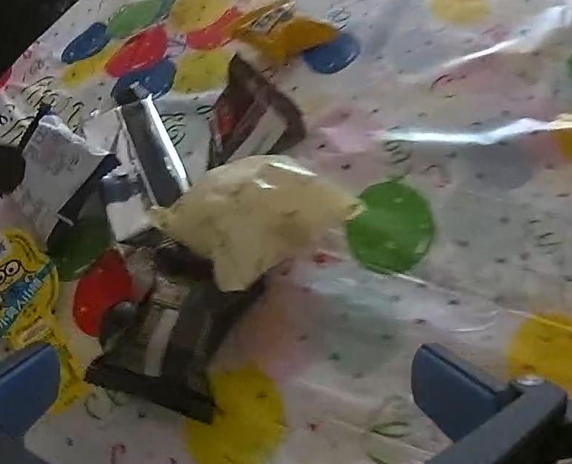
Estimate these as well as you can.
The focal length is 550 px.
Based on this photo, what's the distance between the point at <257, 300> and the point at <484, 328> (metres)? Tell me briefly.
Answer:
Going straight from the point at <257, 300> to the point at <484, 328> covers 0.105 metres.
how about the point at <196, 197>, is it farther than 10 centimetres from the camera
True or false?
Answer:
True.
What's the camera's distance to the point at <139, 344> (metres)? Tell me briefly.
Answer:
The camera sees the point at <139, 344> at a depth of 0.212 metres.
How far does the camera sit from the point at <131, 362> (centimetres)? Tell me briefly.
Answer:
The camera sees the point at <131, 362> at a depth of 21.0 centimetres.
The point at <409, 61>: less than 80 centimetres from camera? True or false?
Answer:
True.
